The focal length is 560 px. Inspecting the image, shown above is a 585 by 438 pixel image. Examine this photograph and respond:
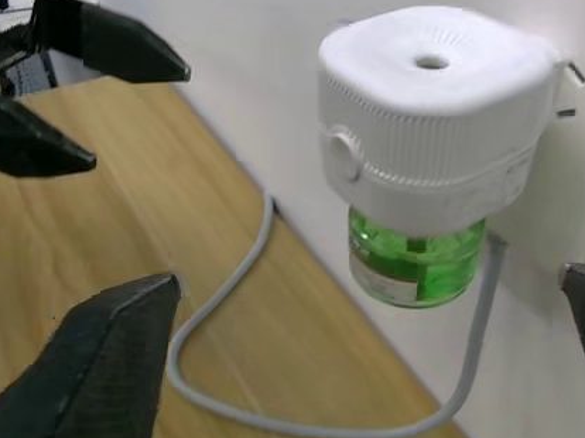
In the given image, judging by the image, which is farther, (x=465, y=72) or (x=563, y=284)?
(x=465, y=72)

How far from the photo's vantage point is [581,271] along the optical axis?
9.8 centimetres

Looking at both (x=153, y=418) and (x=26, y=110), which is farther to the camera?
(x=26, y=110)

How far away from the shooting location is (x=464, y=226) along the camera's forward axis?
15.0 cm

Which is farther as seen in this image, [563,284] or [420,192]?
[420,192]

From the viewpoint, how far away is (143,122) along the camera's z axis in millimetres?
537

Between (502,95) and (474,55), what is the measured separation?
0.70 inches

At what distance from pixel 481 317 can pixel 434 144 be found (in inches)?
5.80

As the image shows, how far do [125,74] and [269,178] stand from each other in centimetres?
21.7

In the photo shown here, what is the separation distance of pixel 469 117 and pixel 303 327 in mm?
260

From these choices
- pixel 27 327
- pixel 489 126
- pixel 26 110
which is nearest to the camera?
pixel 489 126

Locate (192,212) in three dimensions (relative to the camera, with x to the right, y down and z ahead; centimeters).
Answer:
(-7.9, -0.5, 44.7)

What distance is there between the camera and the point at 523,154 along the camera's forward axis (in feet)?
0.476

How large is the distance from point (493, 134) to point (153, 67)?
16.1 centimetres

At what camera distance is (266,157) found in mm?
445

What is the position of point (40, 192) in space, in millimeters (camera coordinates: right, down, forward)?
(-205, -21, 462)

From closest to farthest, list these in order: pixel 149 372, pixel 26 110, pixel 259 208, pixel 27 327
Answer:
pixel 149 372 < pixel 26 110 < pixel 27 327 < pixel 259 208

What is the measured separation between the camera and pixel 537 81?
13.5 centimetres

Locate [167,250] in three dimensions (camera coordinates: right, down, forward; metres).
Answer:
(-0.093, 0.024, 0.417)

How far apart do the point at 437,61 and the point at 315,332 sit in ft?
0.820

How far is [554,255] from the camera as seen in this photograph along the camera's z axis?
19.0cm

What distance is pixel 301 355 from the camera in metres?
0.352

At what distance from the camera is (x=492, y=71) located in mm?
136
